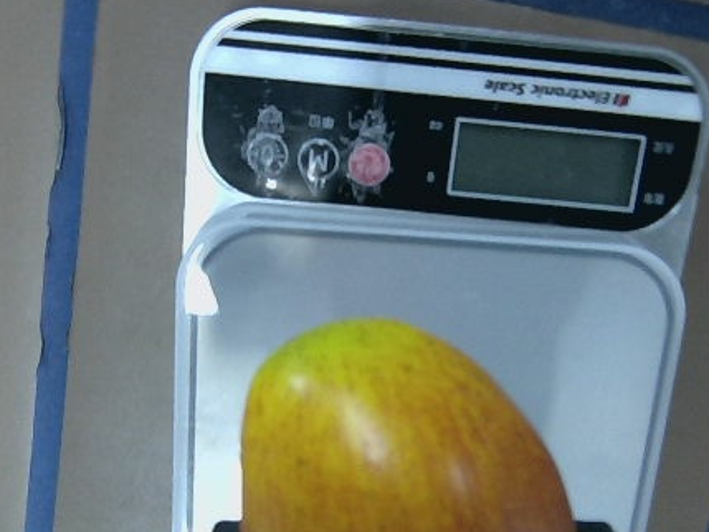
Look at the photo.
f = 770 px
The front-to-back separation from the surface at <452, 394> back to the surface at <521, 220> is 93 mm.
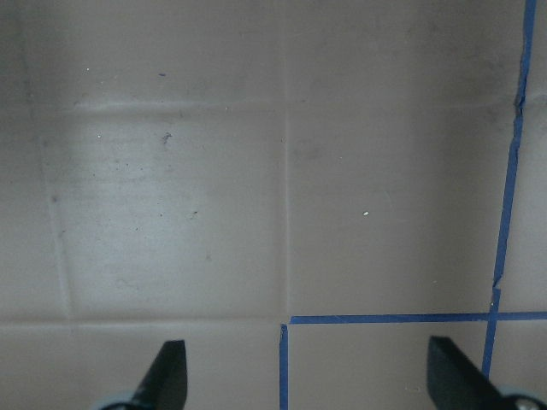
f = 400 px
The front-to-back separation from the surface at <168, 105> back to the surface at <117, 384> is 76 mm.
